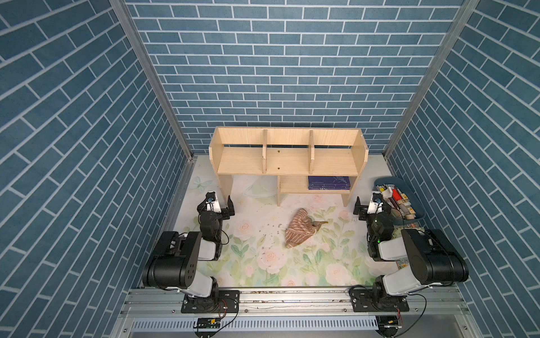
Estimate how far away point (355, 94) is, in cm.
99.1
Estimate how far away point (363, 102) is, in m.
1.006
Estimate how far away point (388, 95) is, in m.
0.978
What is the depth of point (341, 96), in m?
0.989
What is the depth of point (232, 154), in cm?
88.4
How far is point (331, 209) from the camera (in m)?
1.002
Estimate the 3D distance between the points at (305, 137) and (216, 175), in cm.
39.5
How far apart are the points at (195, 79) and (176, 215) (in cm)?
63.1
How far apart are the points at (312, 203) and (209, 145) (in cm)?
54.7
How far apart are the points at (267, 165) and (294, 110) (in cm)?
36.5
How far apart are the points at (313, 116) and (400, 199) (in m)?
0.596
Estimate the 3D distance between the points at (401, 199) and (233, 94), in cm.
95.4
